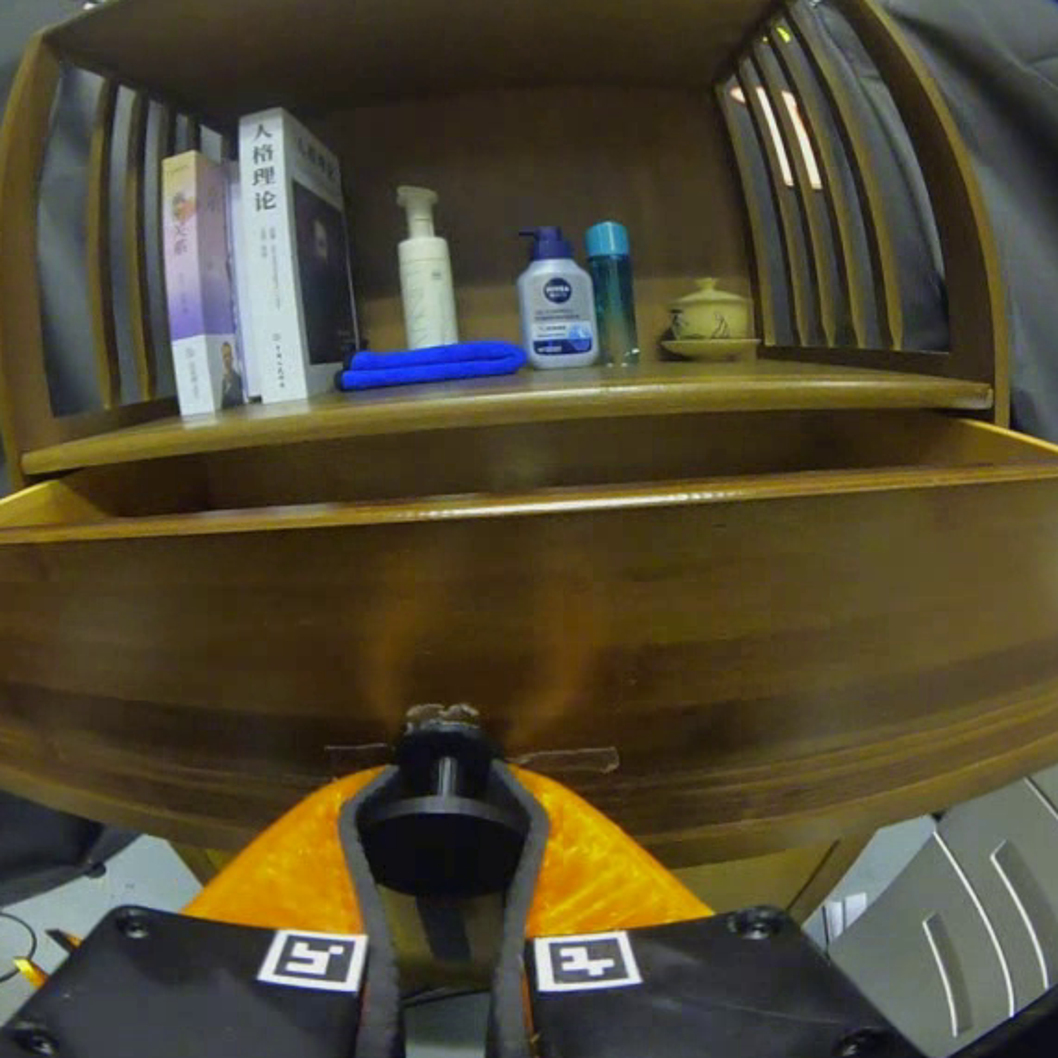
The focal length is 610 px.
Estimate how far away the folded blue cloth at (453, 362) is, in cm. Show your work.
Real span ~ 13.3 cm
Edge pixels: (342, 372), (525, 357)
Span in pixels = sqrt((525 - 342)**2 + (372 - 357)**2) = 184 px
Depth = focal length * real span / span in pixels = 610 * 13.3 / 184 = 44.1 cm
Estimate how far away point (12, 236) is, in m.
0.25
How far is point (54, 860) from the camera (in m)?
0.75
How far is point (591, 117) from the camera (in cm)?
46.3
